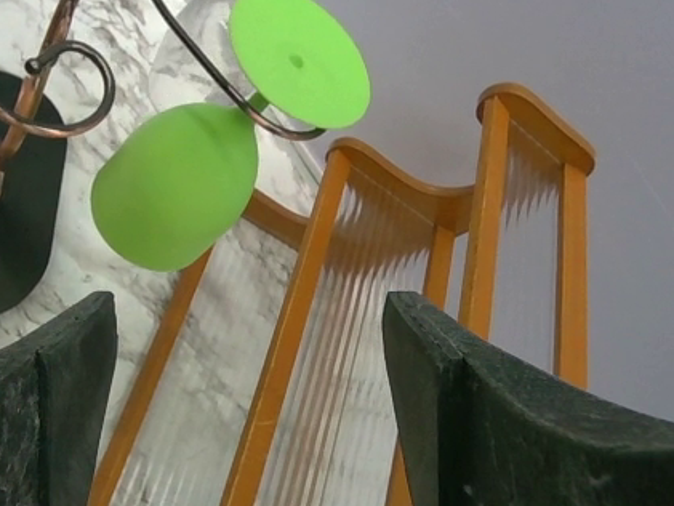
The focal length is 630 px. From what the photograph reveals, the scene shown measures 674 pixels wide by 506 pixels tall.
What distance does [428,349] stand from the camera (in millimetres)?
111

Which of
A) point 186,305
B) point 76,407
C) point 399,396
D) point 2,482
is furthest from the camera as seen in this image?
point 186,305

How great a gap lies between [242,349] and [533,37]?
0.385m

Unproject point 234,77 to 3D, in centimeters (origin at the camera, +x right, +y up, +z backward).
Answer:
(-4.3, 7.3, -25.8)

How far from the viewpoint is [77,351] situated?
11.2 centimetres

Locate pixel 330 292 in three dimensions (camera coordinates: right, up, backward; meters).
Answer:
(-0.008, -0.039, -0.640)

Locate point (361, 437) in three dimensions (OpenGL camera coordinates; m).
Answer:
(0.022, -0.177, -0.619)

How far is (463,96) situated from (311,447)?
363mm

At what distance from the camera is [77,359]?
0.112 m

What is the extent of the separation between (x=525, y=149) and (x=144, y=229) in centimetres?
29.5

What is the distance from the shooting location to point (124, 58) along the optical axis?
0.626 meters

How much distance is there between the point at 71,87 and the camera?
0.575 m

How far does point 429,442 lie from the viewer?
11.2 centimetres

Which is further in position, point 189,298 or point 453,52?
point 453,52

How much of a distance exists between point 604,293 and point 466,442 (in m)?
0.592

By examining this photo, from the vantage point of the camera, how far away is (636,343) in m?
0.640

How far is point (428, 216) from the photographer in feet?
1.919

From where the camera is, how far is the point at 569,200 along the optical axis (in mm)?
478

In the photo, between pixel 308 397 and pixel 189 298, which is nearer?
pixel 189 298

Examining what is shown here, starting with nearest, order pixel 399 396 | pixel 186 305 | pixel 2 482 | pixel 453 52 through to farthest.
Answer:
1. pixel 2 482
2. pixel 399 396
3. pixel 186 305
4. pixel 453 52

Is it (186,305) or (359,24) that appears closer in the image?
(186,305)

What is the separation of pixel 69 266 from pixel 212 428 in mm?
188

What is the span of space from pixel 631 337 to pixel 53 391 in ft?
2.088
